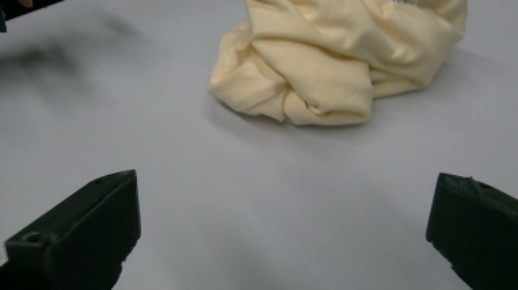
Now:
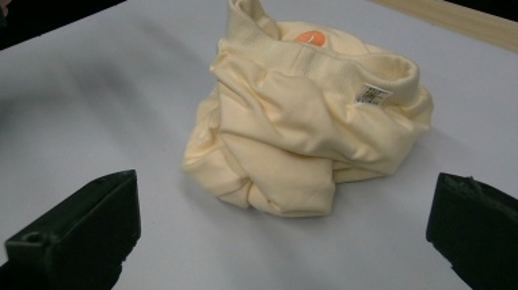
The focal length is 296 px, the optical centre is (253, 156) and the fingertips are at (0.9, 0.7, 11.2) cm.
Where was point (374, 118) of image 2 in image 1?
[412, 15]
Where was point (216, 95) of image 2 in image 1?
[242, 18]
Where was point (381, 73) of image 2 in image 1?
out of view
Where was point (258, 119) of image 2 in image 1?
[293, 19]
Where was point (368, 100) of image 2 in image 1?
[403, 0]
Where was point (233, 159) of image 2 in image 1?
[267, 67]
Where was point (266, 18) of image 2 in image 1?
out of view
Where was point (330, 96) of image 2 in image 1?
out of view
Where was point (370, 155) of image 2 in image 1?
[409, 54]
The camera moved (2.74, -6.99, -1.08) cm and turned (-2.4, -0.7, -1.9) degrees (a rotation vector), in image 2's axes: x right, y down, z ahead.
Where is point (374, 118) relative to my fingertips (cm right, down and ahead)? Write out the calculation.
Same point in image 1: (412, 15)
Lens distortion: small
Corrected for the turn = (412, 15) rotated by (2.4, 0.7, 1.9) degrees = (425, 4)
Parallax in y = 4 - 118 = -114 px
Pixels from centre = 4 - 156 = -152 px
Depth = (focal length · move down - pixels from centre · move ahead) / parallax = (296 · (-6.99) - (-152) · (-1.08)) / (-114) = (-2069.04 - 164.16) / (-114) = -2233.2 / (-114) = 19.6 cm
Right of the camera = (x - centre x) · depth / focal length = (374 - 253) · 19.6 / 296 = 8.0 cm
Down from the camera = (y - centre y) · depth / focal length = (118 - 156) · 19.6 / 296 = -2.5 cm
From the fingertips = (right, down, depth) - fingertips = (8.0, -2.5, 19.6) - (0.9, 0.7, 11.2) = (7.1, -3.2, 8.4) cm
Between the fingers? no
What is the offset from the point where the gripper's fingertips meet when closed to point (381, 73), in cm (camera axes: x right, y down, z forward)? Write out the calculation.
Same point in image 1: out of view, so can't triangulate
Depth by eye ≈ 20.0 cm
Right of the camera ≈ 8.8 cm
Down from the camera ≈ -5.7 cm
From the fingertips = (right, down, depth) - fingertips = (8.8, -5.7, 20.0) - (0.9, 0.7, 11.2) = (7.9, -6.4, 8.8) cm
Between the fingers? no
